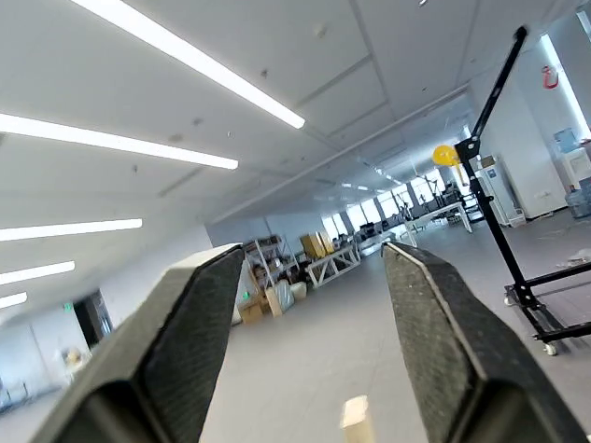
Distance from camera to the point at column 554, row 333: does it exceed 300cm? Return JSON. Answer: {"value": false}
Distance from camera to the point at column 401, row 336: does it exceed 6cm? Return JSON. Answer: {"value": true}
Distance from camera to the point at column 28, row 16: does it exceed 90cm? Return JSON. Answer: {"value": true}
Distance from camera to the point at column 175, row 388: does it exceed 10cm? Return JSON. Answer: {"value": false}
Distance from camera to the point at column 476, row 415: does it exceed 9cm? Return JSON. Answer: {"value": false}
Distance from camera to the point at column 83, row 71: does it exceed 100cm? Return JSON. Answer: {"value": true}
